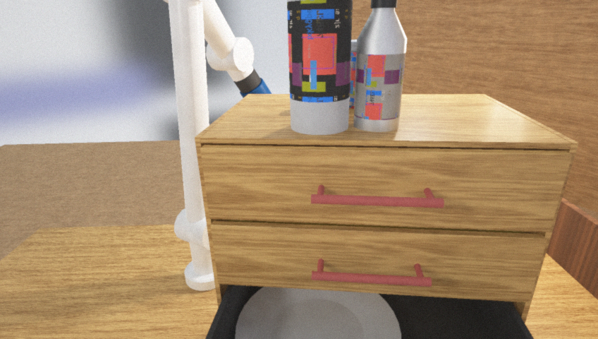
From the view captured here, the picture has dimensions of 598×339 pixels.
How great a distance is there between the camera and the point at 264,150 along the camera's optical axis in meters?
0.42

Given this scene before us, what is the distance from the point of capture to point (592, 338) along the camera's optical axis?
0.81 m

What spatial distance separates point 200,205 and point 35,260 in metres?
0.64

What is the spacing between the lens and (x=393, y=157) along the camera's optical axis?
1.333 ft

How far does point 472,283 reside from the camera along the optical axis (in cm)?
46.1

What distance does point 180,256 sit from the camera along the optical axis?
111.8 centimetres

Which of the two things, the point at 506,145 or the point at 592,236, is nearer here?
the point at 506,145

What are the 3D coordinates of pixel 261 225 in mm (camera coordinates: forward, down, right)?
(466, 74, -49)

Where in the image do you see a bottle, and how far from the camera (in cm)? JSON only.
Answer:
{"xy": [379, 70], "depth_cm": 41.5}

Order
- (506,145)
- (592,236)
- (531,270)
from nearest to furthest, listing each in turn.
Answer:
(506,145) < (531,270) < (592,236)

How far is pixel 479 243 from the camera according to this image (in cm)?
43.7

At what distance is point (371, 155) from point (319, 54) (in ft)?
0.42

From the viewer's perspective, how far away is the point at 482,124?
46.5cm

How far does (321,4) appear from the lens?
380 mm

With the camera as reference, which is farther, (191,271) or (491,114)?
(191,271)

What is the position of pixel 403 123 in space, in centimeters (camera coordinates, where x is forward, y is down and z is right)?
(47.5, -6.1, 14.0)

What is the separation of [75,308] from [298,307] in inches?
26.47

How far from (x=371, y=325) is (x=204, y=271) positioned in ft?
1.84
